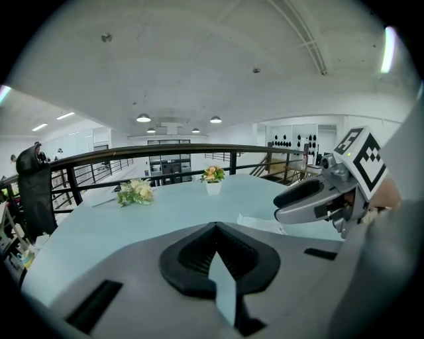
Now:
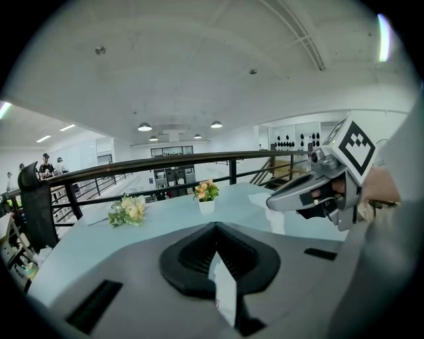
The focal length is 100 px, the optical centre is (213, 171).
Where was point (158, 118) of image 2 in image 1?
[157, 110]
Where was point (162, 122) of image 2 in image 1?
[161, 115]
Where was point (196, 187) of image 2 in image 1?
[205, 170]
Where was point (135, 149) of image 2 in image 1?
[132, 140]
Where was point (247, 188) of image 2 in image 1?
[247, 179]
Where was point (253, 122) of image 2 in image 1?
[252, 119]
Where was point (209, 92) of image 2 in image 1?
[211, 87]
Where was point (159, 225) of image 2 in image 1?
[169, 203]
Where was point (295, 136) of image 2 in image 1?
[292, 137]
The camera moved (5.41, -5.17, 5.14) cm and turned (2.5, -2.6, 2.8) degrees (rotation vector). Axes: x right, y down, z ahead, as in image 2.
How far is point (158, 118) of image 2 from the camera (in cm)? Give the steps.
In image 1: (157, 110)
Lens distortion: too large to triangulate
Depth by eye ≈ 421.5 cm
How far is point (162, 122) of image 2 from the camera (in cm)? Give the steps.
In image 1: (161, 115)
Lens distortion: too large to triangulate
Depth by eye ≈ 467.7 cm
